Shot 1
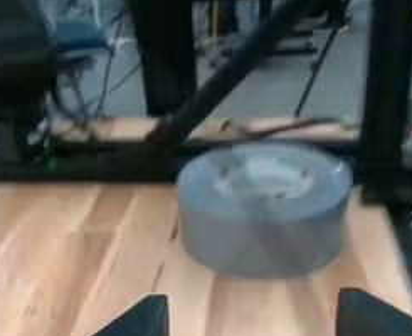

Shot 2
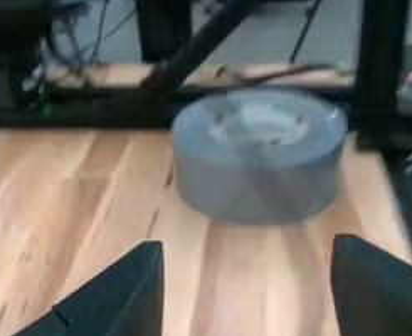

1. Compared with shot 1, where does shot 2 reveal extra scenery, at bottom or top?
bottom
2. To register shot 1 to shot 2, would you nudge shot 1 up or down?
up
